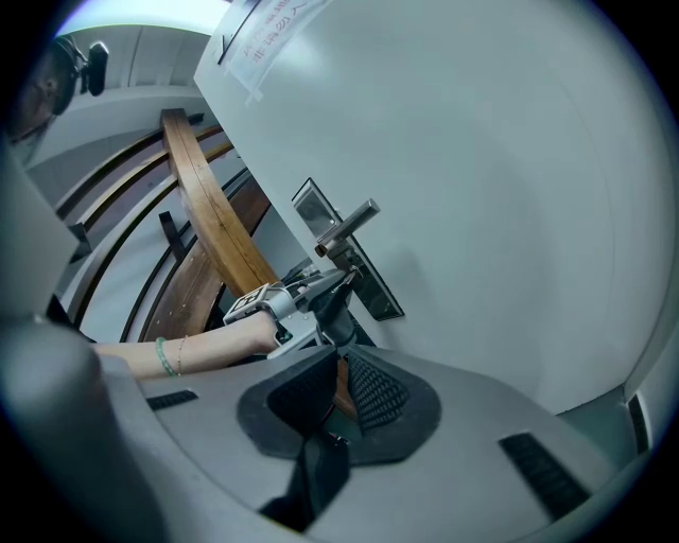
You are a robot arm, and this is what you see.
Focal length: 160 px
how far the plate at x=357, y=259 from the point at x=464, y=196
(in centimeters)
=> 20.3
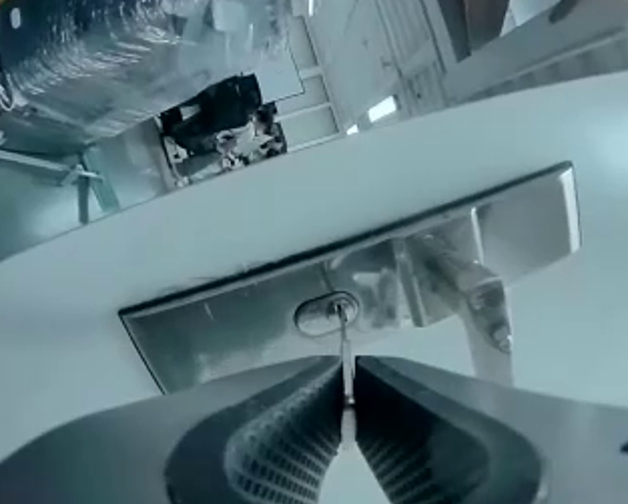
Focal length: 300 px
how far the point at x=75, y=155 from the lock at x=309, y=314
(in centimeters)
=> 149.3
